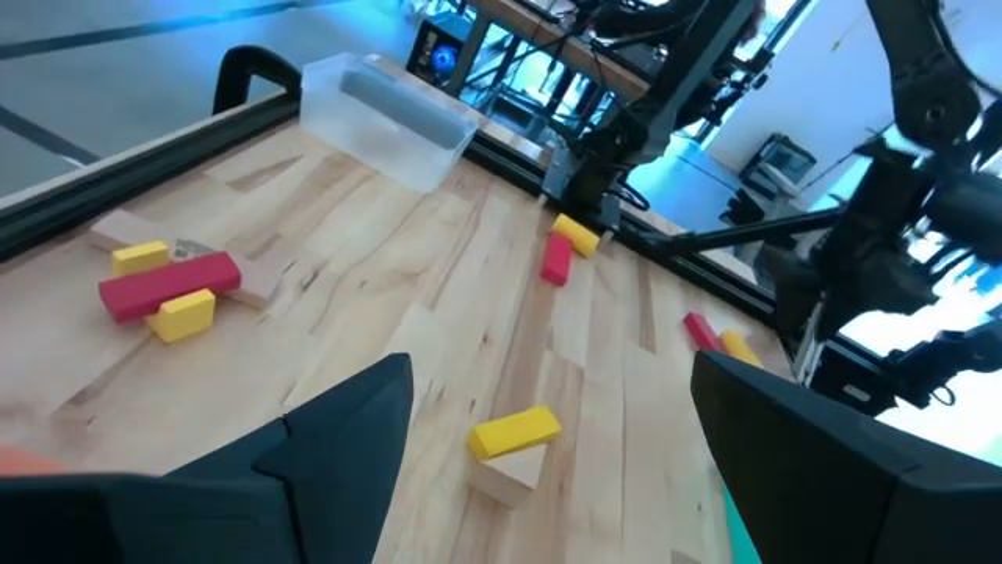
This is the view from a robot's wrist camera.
Input: Is the wood block near (503,477) over 8 centimetres wide?
1) No 2) Yes
Output: 1) No
Input: Compared to the red block near (133,295), is the wood block near (503,477) more to the left or to the right in this photo?
1) right 2) left
Output: 1) right
Input: Horizontally in the photo, is the path from the red block near (133,295) to the yellow block near (523,430) to the right or to the left?
1) right 2) left
Output: 1) right
